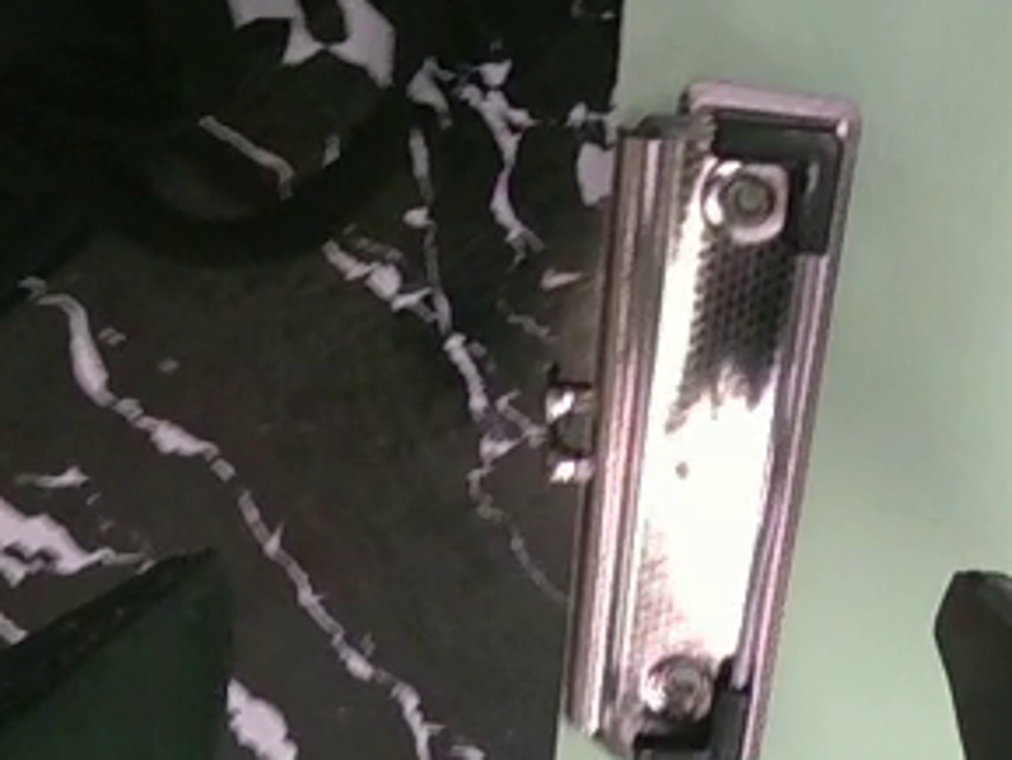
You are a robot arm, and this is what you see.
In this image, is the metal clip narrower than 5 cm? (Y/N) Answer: Y
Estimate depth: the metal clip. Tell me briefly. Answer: I'd estimate 17.6 cm.
